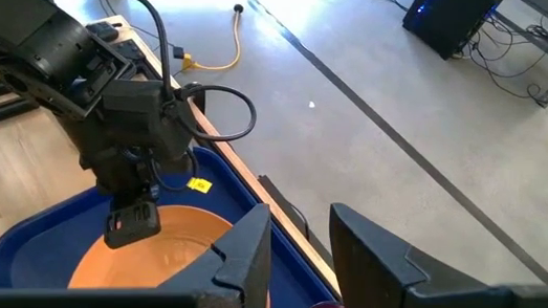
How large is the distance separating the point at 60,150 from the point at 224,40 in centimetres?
181.2

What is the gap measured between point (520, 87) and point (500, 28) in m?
0.57

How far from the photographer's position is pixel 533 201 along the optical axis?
6.537 ft

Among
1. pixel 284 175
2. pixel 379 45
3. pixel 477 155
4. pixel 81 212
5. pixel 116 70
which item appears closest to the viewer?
pixel 116 70

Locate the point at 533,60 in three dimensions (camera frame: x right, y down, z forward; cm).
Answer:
(219.2, -79.1, 287.1)

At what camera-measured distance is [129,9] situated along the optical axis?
2.12 meters

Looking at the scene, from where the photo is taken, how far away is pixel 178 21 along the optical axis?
222.9 cm

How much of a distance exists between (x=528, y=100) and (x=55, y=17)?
3.14 meters

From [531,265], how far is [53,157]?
2129 millimetres

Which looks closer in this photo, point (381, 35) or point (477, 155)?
point (477, 155)

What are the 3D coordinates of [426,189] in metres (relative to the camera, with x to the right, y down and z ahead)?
(0.840, 0.193, 1.869)

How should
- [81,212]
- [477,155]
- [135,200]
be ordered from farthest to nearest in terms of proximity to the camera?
[477,155] → [81,212] → [135,200]

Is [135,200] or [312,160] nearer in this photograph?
[135,200]

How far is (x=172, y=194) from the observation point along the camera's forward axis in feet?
1.81

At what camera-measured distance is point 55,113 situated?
30.3 centimetres

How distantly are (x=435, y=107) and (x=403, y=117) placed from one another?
0.31 m

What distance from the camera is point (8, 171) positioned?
1.702 ft

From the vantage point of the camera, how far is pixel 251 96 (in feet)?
6.49

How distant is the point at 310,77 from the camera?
2.19m

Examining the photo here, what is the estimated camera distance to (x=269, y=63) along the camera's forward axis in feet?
7.16

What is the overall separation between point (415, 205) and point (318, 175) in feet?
1.77

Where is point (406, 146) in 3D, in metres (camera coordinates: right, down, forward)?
(0.784, -0.046, 2.026)

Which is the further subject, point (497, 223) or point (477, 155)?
point (477, 155)
